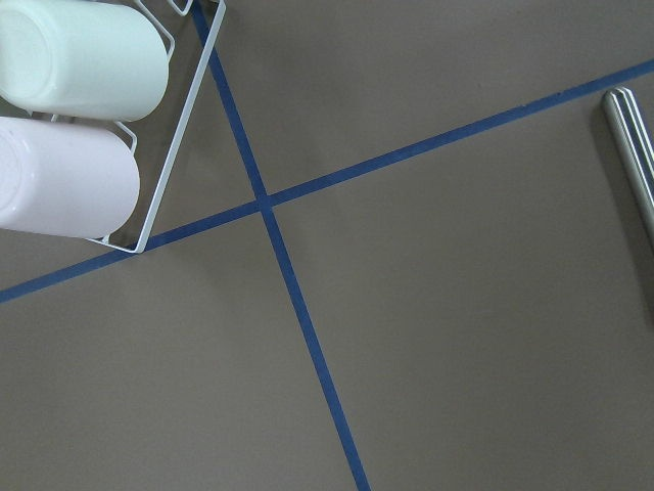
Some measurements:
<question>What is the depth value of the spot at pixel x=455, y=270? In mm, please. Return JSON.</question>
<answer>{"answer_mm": 396}</answer>
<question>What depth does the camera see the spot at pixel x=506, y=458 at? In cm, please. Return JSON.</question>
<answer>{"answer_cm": 39.1}</answer>
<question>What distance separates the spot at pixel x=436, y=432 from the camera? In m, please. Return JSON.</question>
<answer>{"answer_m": 0.392}</answer>
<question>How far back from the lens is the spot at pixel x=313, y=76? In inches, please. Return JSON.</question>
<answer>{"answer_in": 15.9}</answer>
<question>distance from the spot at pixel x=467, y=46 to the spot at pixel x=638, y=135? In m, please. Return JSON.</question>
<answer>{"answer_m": 0.155}</answer>
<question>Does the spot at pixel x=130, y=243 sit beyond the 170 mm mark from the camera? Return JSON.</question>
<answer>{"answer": true}</answer>
